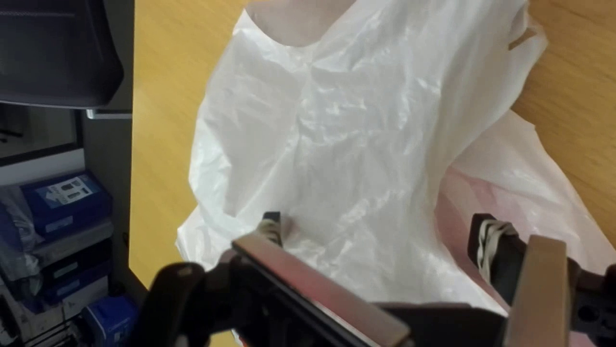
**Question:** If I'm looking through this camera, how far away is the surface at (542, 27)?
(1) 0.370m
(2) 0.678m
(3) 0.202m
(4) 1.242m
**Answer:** 3

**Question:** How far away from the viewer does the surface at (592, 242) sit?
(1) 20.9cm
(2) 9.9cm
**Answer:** 1

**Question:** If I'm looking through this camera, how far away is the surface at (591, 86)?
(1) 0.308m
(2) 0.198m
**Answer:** 2

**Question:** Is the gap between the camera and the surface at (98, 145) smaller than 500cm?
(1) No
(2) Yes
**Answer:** 2

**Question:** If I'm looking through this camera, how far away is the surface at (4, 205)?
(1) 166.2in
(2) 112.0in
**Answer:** 2

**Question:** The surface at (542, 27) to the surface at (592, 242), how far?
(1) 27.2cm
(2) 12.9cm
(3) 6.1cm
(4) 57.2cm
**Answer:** 2

